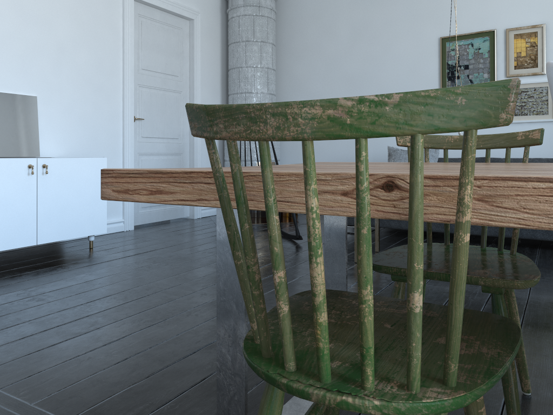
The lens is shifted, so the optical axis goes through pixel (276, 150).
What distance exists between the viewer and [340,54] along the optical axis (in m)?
5.81

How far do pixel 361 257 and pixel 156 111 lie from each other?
485 centimetres

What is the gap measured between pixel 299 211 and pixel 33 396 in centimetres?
128

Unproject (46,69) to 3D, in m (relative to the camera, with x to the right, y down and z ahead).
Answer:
(-1.95, -0.69, 4.02)

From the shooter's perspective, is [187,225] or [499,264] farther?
[187,225]

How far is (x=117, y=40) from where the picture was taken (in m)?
4.68

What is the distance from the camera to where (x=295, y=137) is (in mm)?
588

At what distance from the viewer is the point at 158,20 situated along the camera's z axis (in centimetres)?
523

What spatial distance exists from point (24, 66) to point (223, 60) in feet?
8.88

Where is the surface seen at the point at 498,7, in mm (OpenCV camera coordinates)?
(2293, -1474, 4907)

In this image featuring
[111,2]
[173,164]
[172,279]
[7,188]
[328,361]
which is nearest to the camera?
[328,361]

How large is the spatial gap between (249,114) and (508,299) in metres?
1.19

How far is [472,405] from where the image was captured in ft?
2.82

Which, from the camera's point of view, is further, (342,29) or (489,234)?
(342,29)

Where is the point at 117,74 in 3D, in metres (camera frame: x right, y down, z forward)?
(-1.56, -0.75, 4.67)

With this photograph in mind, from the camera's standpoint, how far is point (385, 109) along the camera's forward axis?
54cm

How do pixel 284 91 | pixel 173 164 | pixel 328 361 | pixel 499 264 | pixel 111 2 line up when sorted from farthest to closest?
pixel 284 91 > pixel 173 164 > pixel 111 2 > pixel 499 264 > pixel 328 361

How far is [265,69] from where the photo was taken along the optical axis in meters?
5.84

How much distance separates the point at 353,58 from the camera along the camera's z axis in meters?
5.72

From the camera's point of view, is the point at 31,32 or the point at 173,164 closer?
the point at 31,32

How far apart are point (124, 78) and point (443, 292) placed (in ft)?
11.6

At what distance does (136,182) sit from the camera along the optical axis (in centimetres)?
90

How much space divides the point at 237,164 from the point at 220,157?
5.44 m
